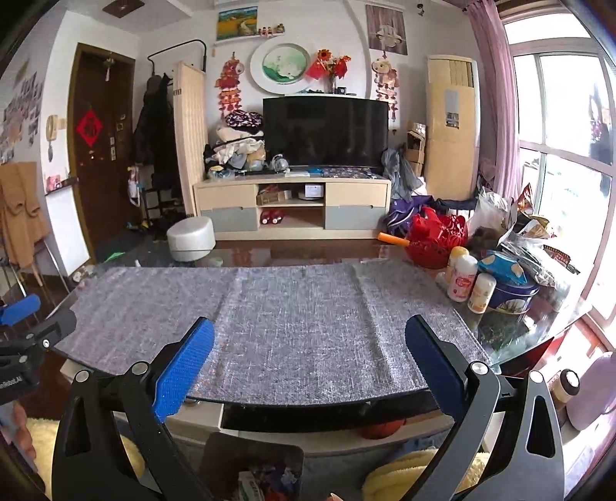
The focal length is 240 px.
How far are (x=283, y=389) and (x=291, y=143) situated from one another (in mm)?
1925

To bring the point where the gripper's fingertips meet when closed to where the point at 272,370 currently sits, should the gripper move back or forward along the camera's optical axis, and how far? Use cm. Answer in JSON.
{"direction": "forward", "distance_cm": 21.7}

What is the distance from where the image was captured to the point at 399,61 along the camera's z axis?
158.8 centimetres

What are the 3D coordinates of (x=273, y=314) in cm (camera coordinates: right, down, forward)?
(-6.8, 12.4, 47.3)

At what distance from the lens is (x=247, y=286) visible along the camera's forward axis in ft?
1.855

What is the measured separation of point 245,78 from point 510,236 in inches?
90.30

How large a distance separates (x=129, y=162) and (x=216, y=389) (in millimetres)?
2514

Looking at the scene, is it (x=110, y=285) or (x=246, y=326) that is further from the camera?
(x=110, y=285)

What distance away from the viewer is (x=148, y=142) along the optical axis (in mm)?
1641

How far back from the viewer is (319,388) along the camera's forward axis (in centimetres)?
31.4

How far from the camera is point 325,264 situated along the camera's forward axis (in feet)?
2.144

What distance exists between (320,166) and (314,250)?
778mm

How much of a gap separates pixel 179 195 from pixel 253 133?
2.800 ft

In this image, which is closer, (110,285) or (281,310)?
(281,310)

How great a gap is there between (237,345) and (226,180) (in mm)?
1555

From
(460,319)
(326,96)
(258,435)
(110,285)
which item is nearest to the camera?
(258,435)

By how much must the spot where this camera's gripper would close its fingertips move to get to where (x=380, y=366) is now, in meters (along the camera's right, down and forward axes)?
(0.118, 0.147, 0.214)

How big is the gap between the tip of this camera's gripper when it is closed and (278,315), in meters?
0.357

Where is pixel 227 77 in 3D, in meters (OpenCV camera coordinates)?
(-0.745, -1.648, 1.678)

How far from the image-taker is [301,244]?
1.769 metres

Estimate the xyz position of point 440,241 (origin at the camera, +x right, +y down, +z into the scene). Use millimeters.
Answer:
(354, -34, 562)

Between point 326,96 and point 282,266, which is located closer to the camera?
point 282,266

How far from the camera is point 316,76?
5.508 ft

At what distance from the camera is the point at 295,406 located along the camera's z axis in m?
0.287

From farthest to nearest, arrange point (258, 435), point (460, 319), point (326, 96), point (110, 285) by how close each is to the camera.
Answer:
point (326, 96) → point (110, 285) → point (460, 319) → point (258, 435)

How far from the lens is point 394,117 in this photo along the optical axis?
1.865m

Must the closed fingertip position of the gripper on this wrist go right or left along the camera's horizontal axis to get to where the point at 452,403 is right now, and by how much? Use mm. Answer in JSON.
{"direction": "right", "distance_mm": 49}
